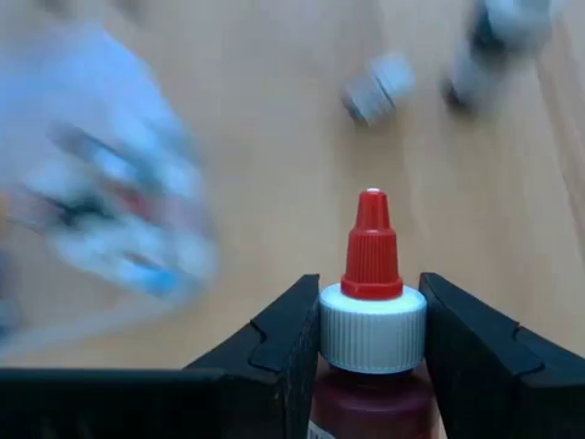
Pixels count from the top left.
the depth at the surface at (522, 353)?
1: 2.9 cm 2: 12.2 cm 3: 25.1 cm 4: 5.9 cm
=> 4
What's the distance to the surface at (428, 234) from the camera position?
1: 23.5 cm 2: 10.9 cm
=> 1
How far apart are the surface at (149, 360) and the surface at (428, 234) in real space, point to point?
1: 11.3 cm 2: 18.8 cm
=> 2
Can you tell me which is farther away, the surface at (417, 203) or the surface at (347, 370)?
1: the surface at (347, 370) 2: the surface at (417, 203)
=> 2
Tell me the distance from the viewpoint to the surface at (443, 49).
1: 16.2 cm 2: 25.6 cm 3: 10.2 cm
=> 2
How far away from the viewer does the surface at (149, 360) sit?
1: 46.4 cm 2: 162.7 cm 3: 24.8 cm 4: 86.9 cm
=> 3
